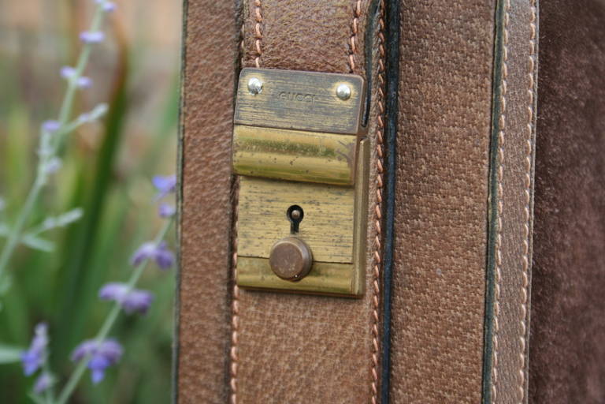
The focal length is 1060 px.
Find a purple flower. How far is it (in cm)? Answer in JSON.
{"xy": [127, 297], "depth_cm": 36.3}
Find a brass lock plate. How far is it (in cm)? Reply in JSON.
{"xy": [302, 181], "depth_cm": 26.2}
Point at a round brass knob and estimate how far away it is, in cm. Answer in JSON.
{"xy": [291, 259], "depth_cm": 26.1}
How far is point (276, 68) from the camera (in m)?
0.263
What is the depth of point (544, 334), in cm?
28.8
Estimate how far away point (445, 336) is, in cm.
26.3
